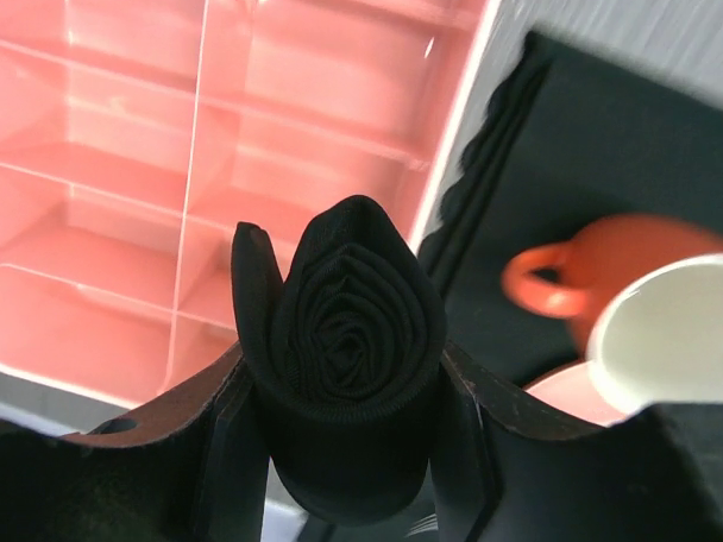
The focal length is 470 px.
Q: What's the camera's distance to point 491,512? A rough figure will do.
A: About 7 centimeters.
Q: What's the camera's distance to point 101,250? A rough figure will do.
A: About 31 centimeters.
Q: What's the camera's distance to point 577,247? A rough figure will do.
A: About 26 centimeters.
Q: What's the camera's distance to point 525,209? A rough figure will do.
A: About 28 centimeters.
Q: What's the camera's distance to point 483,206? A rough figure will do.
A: About 28 centimeters.
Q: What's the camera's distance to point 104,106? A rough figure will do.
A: About 29 centimeters.
